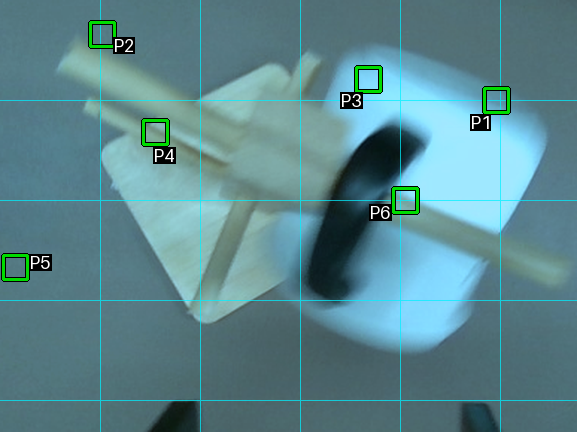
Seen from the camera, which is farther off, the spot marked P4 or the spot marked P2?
The spot marked P2.
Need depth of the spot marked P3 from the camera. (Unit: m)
Approx. 0.209 metres.
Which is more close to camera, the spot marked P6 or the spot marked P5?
The spot marked P6.
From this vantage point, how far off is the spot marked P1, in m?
Approx. 0.510 metres.
